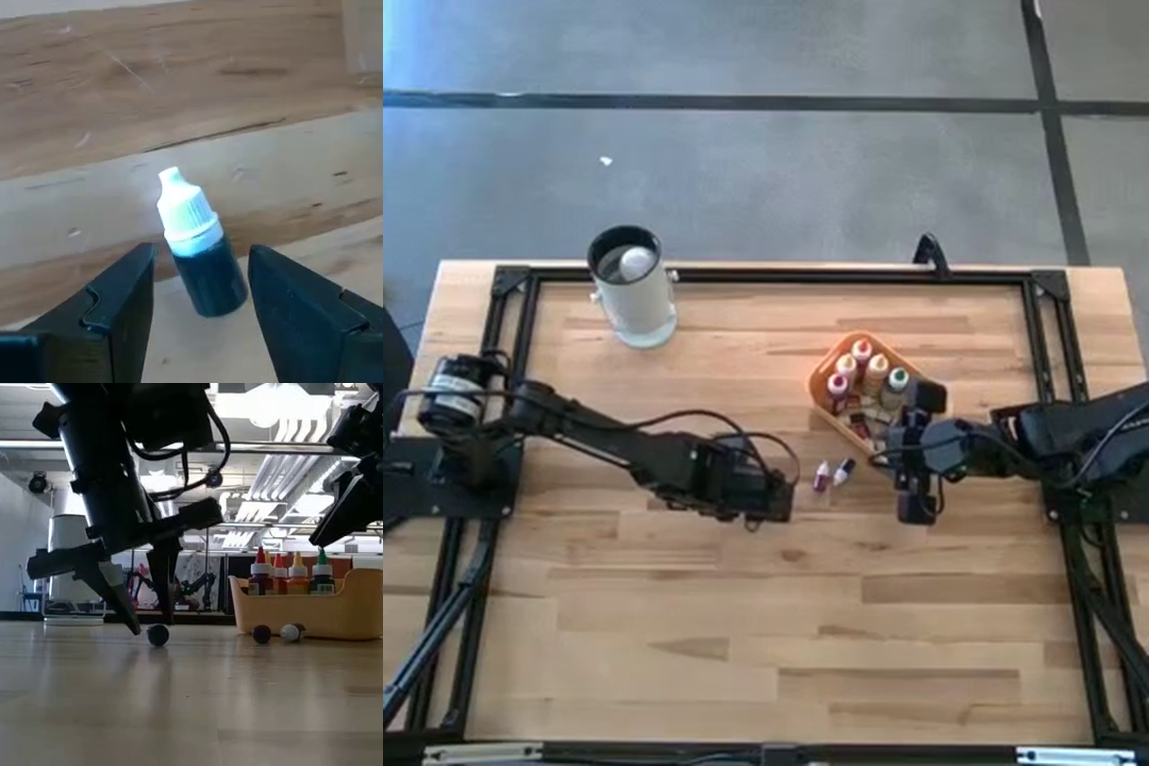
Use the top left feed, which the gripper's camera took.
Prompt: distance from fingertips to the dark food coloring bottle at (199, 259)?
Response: 3mm

